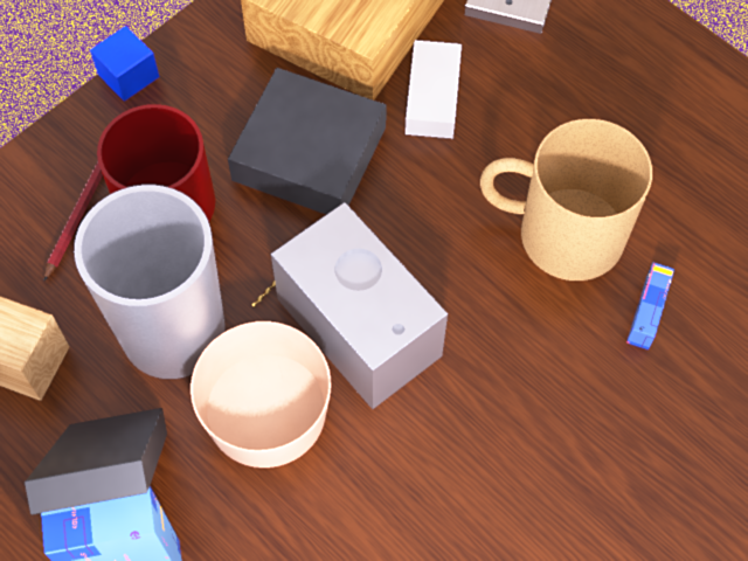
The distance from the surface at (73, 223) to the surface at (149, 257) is 102mm.
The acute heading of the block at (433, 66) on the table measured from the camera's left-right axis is 84 degrees.
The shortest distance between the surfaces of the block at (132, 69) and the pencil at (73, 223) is 38mm.
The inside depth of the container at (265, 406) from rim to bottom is 48mm.
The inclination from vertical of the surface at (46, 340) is 1 degree.
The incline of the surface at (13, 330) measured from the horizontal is 0 degrees.
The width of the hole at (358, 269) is 35mm.
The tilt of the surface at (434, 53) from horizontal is 0 degrees.
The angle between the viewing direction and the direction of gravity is 26 degrees.
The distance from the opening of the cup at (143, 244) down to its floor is 138mm.
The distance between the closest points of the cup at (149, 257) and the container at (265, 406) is 7mm.
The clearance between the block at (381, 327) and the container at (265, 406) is 13mm.
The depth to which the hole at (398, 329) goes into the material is 5mm.
